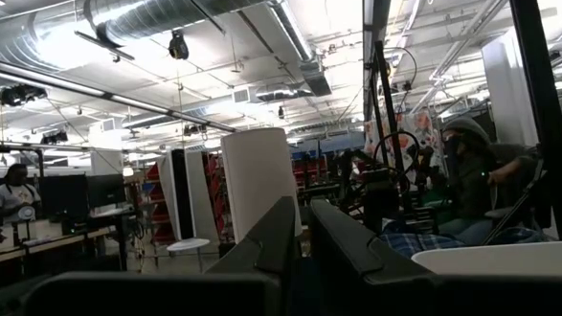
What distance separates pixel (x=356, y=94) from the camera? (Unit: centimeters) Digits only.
585.5
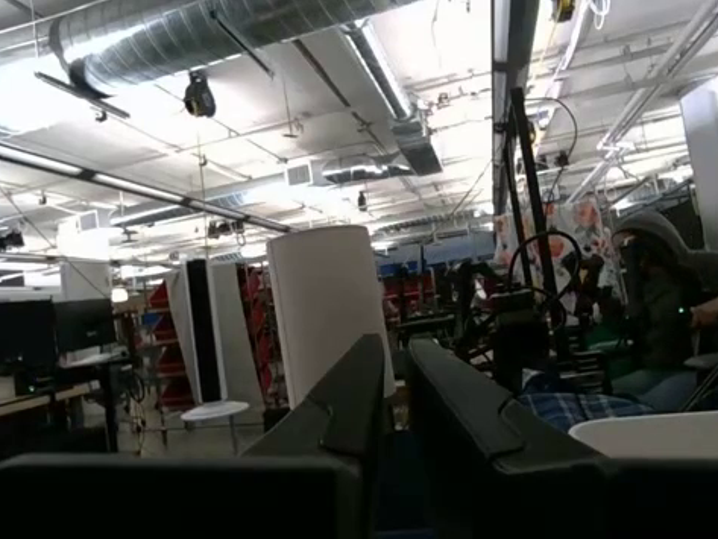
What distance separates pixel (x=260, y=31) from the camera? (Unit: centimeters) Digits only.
277.2
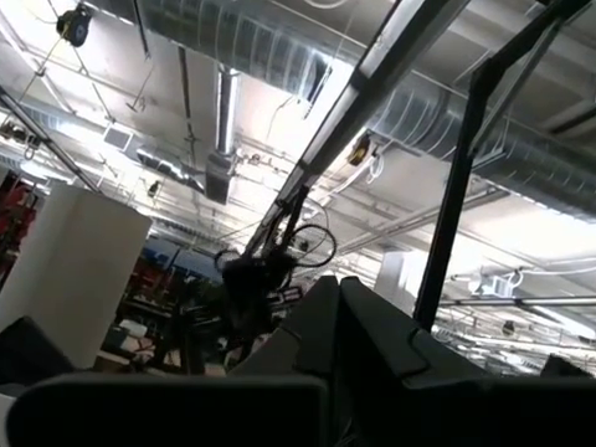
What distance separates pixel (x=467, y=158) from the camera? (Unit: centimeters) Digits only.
91.5
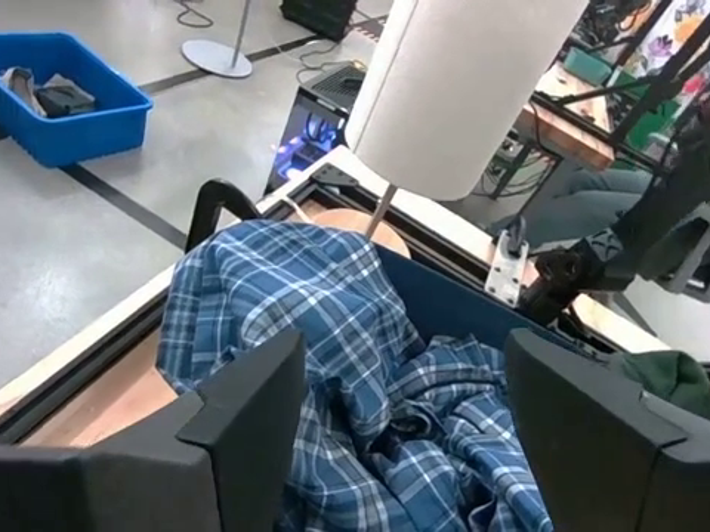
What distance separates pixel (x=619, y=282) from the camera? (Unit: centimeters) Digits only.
57.4
